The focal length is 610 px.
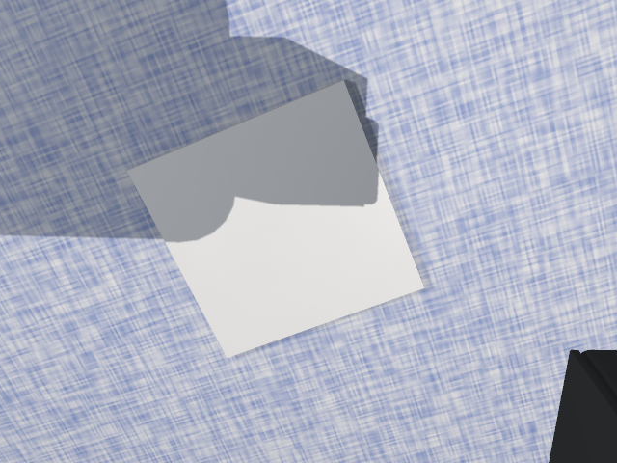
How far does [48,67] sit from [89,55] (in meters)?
0.014

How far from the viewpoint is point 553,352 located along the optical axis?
0.730 feet

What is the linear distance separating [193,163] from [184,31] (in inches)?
1.62

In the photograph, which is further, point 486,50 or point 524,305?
point 524,305

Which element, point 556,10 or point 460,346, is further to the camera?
point 460,346

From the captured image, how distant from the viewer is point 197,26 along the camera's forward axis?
18.7cm

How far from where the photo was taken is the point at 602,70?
187 millimetres

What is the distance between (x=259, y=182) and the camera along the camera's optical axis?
0.661ft

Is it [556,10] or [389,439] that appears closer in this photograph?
[556,10]

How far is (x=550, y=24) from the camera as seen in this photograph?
0.600 ft

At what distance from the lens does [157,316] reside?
223 mm

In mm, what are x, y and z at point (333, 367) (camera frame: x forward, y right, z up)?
(228, 9, -51)

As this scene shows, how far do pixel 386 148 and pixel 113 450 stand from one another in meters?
0.163

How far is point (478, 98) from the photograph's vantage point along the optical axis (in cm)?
19.1

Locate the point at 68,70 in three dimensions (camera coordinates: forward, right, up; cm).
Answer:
(19.3, -7.6, 5.1)

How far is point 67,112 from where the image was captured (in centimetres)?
19.8

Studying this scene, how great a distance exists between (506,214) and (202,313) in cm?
11.3
